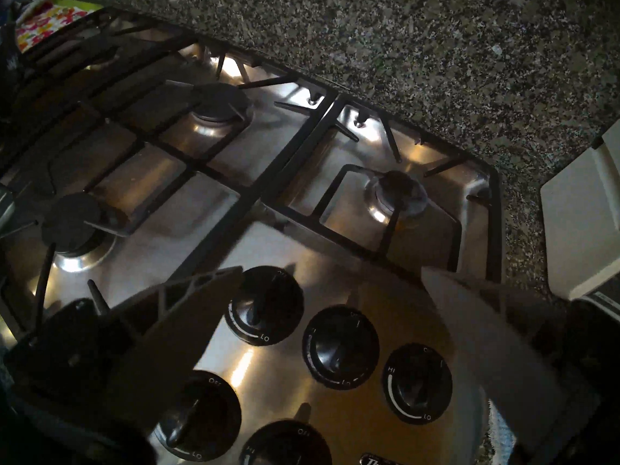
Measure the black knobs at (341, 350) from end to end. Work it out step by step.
Actual size ≈ 6.9 cm
Opposite edges: (322, 310), (359, 385)
Size in the image = √((359 − 322)² + (385 − 310)²) = 84 px
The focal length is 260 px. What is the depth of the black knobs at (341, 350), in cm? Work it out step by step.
Distance = focal length × actual size ÷ size in the image = 260 × 6.9 ÷ 84 = 21.4 cm
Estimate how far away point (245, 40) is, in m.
0.482
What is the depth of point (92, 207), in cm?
22.1
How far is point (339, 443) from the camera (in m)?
0.174
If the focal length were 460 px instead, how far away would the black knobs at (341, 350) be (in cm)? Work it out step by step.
Distance = focal length × actual size ÷ size in the image = 460 × 6.9 ÷ 84 = 37.8 cm
